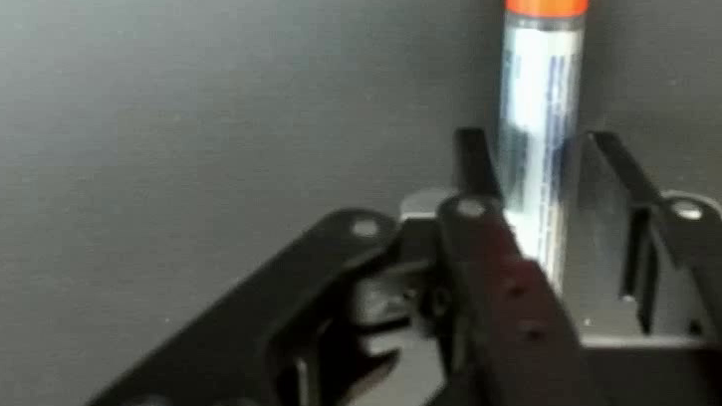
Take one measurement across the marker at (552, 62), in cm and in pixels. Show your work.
Actual span ≈ 1.8 cm
Endpoints: (502, 60), (581, 64)
Span in the image = sqrt((581 - 502)^2 + (64 - 60)^2) = 79 px
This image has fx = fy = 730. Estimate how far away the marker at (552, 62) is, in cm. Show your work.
Distance from the camera = focal length * actual span / span in the image = 730 * 1.8 / 79 = 16.6 cm
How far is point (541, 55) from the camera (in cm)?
16.3
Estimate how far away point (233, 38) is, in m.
0.180
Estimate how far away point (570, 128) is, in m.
0.173
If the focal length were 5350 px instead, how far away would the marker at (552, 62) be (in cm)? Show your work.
Distance from the camera = focal length * actual span / span in the image = 5350 * 1.8 / 79 = 121.9 cm
